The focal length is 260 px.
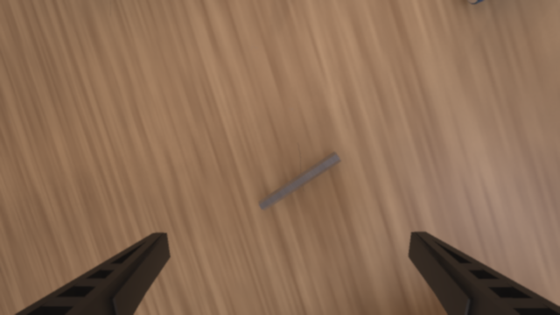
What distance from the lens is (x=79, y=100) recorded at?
0.176m

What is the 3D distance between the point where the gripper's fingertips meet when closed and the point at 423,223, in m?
0.076

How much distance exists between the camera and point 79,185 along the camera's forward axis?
183 mm

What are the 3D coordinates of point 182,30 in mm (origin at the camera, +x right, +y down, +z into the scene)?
(-57, -74, 154)

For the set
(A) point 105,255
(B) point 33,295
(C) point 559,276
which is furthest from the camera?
(B) point 33,295

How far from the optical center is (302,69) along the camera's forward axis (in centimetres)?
14.1

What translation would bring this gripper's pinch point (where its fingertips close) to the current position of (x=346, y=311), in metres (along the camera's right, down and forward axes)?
(0.035, 0.053, 0.044)

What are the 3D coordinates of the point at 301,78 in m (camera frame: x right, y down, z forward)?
(0.011, -0.042, 0.141)

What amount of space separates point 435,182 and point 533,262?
57 millimetres

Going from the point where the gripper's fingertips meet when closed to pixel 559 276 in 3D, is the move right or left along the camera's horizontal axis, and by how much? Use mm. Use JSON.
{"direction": "right", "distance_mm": 128}

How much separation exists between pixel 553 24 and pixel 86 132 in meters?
0.260

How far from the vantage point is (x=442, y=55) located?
125 mm

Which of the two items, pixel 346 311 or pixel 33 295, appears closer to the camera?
pixel 346 311

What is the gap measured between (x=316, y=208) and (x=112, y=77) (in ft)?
0.497

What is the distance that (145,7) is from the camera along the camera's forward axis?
15.8 cm

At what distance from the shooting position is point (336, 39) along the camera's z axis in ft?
0.443

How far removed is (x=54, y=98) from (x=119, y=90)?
5.3cm

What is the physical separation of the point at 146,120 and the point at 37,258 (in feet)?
0.477

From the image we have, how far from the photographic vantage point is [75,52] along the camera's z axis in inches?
6.80

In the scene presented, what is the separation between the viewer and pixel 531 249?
125 mm

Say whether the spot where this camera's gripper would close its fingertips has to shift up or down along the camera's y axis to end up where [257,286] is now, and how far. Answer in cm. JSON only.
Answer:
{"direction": "down", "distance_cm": 4.4}

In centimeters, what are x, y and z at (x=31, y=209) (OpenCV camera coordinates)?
(-18.4, 3.9, 19.5)

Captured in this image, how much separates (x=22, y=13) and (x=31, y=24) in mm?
10

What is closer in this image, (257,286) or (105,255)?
(257,286)

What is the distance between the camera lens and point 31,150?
0.190 m

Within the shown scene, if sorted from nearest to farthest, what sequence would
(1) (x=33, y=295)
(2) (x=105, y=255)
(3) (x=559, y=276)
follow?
(3) (x=559, y=276)
(2) (x=105, y=255)
(1) (x=33, y=295)
